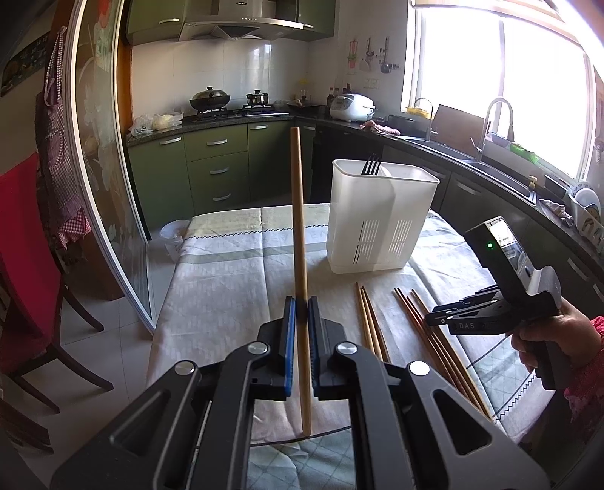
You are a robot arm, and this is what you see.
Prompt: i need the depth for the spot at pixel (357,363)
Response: Estimated at 0.069m.

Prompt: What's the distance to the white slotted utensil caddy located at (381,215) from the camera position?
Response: 0.283m.

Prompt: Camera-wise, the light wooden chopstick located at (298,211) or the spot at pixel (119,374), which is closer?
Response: That would be the light wooden chopstick located at (298,211).

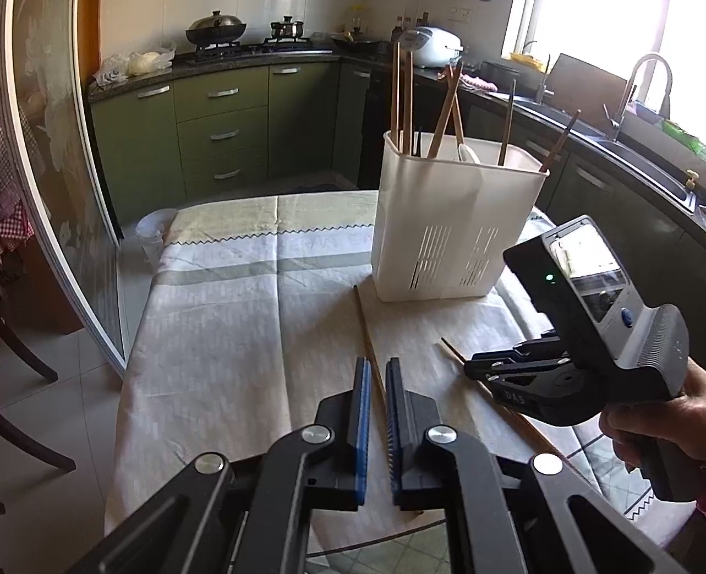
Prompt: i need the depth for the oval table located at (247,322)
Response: Estimated at 0.306m.

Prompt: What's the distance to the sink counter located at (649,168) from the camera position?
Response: 0.807m.

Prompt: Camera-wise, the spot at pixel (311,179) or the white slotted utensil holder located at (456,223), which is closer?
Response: That would be the white slotted utensil holder located at (456,223).

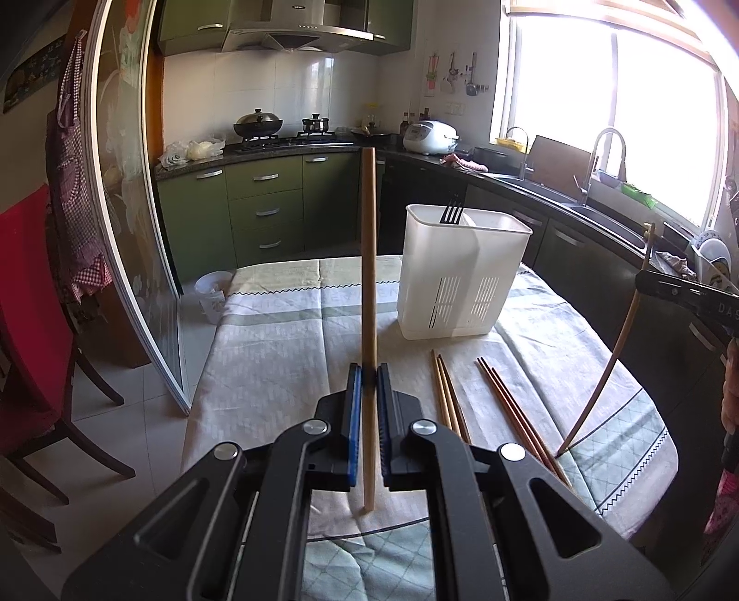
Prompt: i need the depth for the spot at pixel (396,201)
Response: Estimated at 1.520m.

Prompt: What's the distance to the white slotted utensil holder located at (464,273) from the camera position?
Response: 0.298m.

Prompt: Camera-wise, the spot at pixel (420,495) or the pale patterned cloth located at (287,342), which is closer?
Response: That would be the spot at pixel (420,495).

